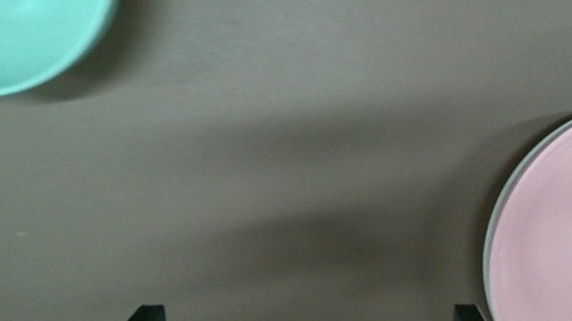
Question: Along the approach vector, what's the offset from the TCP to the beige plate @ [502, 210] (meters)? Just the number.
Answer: 0.133

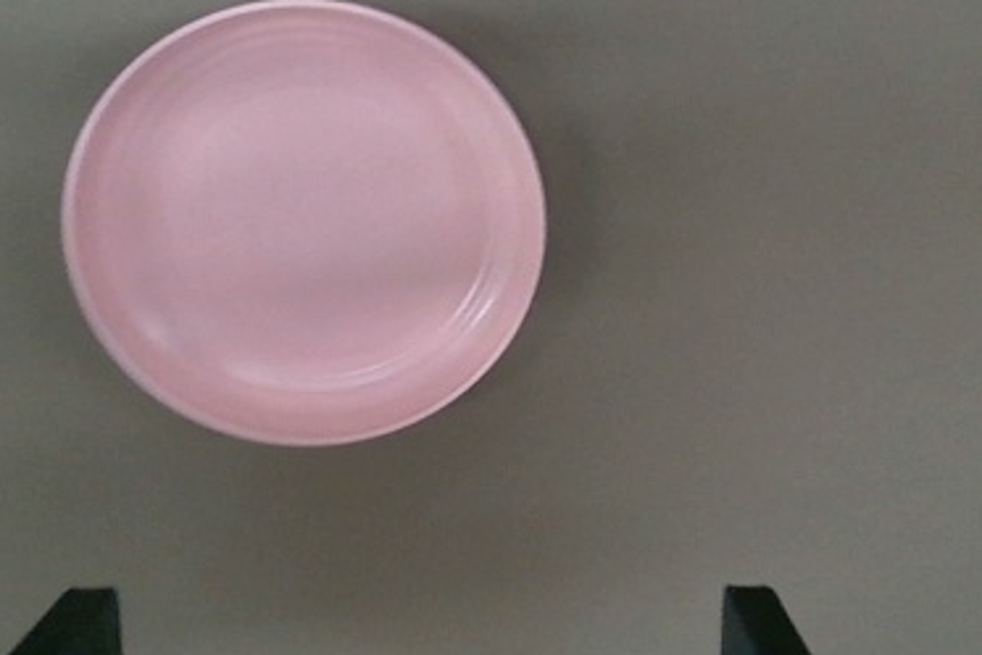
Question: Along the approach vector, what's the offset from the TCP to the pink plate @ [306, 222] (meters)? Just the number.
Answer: 0.288

